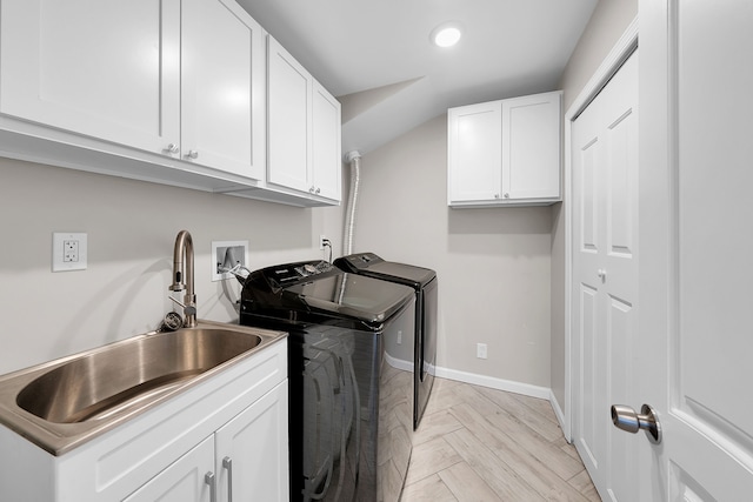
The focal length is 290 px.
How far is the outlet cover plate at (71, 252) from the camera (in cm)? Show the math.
Endpoints: (69, 232), (69, 271)
Physical size ≈ 13.1 cm
Apparent size = 271 - 232 = 39 px
Depth = focal length * physical size / apparent size = 290 * 13.1 / 39 = 97.4 cm
